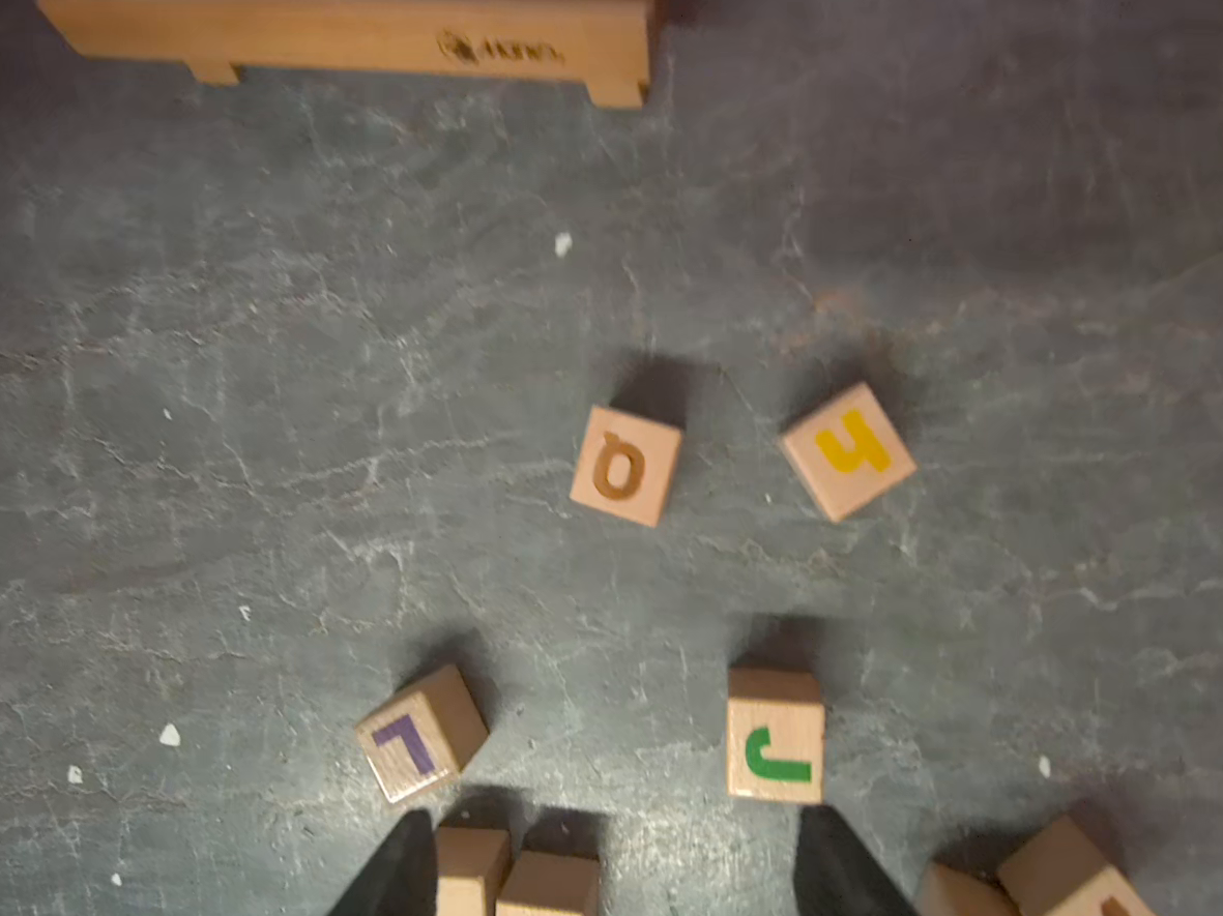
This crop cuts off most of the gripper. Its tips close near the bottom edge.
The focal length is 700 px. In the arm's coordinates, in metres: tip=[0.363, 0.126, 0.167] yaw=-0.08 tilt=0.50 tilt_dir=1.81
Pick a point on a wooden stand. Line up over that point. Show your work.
Wooden stand: at (534, 27)
Going straight down, the gripper lands at: (689, 619)
Gap right in the picture ≈ -0.039 m
Gap up in the picture ≈ 0.163 m
Picture right, in the arm's axes = (cos(yaw), sin(yaw)) = (cos(-0.08), sin(-0.08)) = (0.997, -0.080)
Picture up, in the arm's axes = (-sin(yaw), cos(yaw)) = (0.080, 0.997)
Move = gap right × picture right + gap up × picture up = -0.039 × (0.997, -0.080) + 0.163 × (0.080, 0.997) = (-0.026, 0.166) m
Goal = tip + move = (0.363, 0.126) + (-0.026, 0.166) = (0.337, 0.292) m
Length of the move = √((-0.026)² + 0.166²) = 0.168 m
Lined up before moving (within 0.02 m)? 0.168 ≥ 0.02, so no
